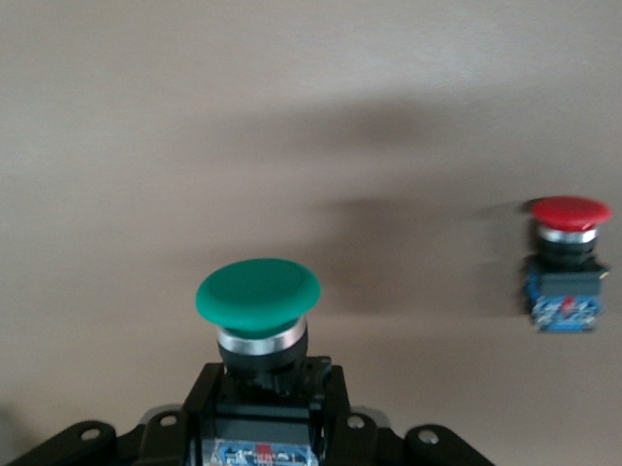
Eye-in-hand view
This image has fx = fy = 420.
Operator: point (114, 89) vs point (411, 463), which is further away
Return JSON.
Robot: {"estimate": "point (114, 89)"}
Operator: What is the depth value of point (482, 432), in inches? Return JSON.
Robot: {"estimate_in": 12.5}
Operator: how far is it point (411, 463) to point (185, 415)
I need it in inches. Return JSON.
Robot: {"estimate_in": 2.5}
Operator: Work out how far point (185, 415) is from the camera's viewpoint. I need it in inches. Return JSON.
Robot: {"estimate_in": 4.7}
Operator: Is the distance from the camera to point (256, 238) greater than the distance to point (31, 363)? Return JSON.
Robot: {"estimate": false}
